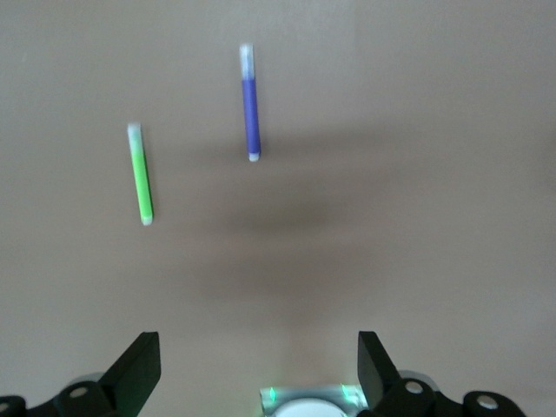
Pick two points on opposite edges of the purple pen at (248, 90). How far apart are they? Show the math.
True size ~ 13.7 cm
Opposite edges: (245, 43), (254, 161)
Size in the image = sqrt((254 - 245)**2 + (161 - 43)**2) = 118 px
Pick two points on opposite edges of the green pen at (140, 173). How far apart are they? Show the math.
True size ~ 14.0 cm
Opposite edges: (133, 124), (148, 225)
Size in the image = sqrt((148 - 133)**2 + (225 - 124)**2) = 102 px
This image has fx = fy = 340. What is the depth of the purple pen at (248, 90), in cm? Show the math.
Distance = focal length * true size / size in the image = 340 * 13.7 / 118 = 39.5 cm
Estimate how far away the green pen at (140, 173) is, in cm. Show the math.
Distance = focal length * true size / size in the image = 340 * 14.0 / 102 = 46.7 cm
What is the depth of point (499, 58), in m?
0.379
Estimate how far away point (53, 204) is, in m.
0.472
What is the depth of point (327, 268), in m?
0.505
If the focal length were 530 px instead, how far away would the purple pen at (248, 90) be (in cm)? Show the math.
Distance = focal length * true size / size in the image = 530 * 13.7 / 118 = 61.5 cm
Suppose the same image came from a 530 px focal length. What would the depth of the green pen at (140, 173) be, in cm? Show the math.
Distance = focal length * true size / size in the image = 530 * 14.0 / 102 = 72.7 cm
